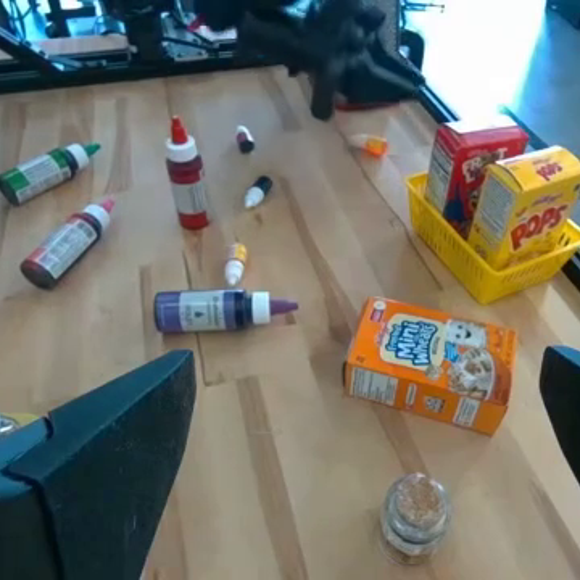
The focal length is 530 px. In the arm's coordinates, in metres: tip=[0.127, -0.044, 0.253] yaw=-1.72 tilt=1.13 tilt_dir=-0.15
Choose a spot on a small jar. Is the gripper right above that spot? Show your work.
Small jar: at (416, 508)
Where the gripper would land: below the picture
Gap right in the picture ≈ 0.036 m
Gap up in the picture ≈ 0.054 m
Picture right, in the arm's axes = (cos(yaw), sin(yaw)) = (cos(-1.72), sin(-1.72)) = (-0.149, -0.989)
Picture up, in the arm's axes = (-sin(yaw), cos(yaw)) = (0.989, -0.149)
Move = gap right * picture right + gap up * picture up = 0.036 * (-0.149, -0.989) + 0.054 * (0.989, -0.149) = (0.048, -0.044) m
Goal = tip + move = (0.127, -0.044) + (0.048, -0.044) = (0.175, -0.088) m
Length of the move = sqrt(0.048^2 + (-0.044)^2) = 0.065 m
Lined up (within 0.02 m)? 0.065 >= 0.02, so no
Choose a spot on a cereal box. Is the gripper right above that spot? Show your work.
Cereal box: at (429, 361)
Where the gripper would land: below the picture
Gap right in the picture ≈ 0.060 m
Gap up in the picture ≈ 0.167 m
Picture right, in the arm's axes = (cos(yaw), sin(yaw)) = (cos(-1.72), sin(-1.72)) = (-0.149, -0.989)
Picture up, in the arm's axes = (-sin(yaw), cos(yaw)) = (0.989, -0.149)
Move = gap right * picture right + gap up * picture up = 0.060 * (-0.149, -0.989) + 0.167 * (0.989, -0.149) = (0.156, -0.084) m
Goal = tip + move = (0.127, -0.044) + (0.156, -0.084) = (0.283, -0.128) m
Length of the move = sqrt(0.156^2 + (-0.084)^2) = 0.177 m
Lined up (within 0.02 m)? 0.177 >= 0.02, so no
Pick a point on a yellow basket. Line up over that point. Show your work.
Yellow basket: at (490, 282)
Where the gripper would land: below the picture
Gap right in the picture ≈ 0.127 m
Gap up in the picture ≈ 0.258 m
Picture right, in the arm's axes = (cos(yaw), sin(yaw)) = (cos(-1.72), sin(-1.72)) = (-0.149, -0.989)
Picture up, in the arm's axes = (-sin(yaw), cos(yaw)) = (0.989, -0.149)
Move = gap right * picture right + gap up * picture up = 0.127 * (-0.149, -0.989) + 0.258 * (0.989, -0.149) = (0.236, -0.164) m
Goal = tip + move = (0.127, -0.044) + (0.236, -0.164) = (0.363, -0.208) m
Length of the move = sqrt(0.236^2 + (-0.164)^2) = 0.287 m
Lined up to begin with (within 0.02 m)? 0.287 >= 0.02, so no
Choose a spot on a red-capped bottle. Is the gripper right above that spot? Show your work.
Red-capped bottle: at (182, 153)
Where the gripper would land: below the picture
Gap right in the picture ≈ -0.151 m
Gap up in the picture ≈ 0.365 m
Picture right, in the arm's axes = (cos(yaw), sin(yaw)) = (cos(-1.72), sin(-1.72)) = (-0.149, -0.989)
Picture up, in the arm's axes = (-sin(yaw), cos(yaw)) = (0.989, -0.149)
Move = gap right * picture right + gap up * picture up = -0.151 * (-0.149, -0.989) + 0.365 * (0.989, -0.149) = (0.383, 0.095) m
Goal = tip + move = (0.127, -0.044) + (0.383, 0.095) = (0.510, 0.051) m
Length of the move = sqrt(0.383^2 + 0.095^2) = 0.395 m
Lined up (within 0.02 m)? 0.395 >= 0.02, so no
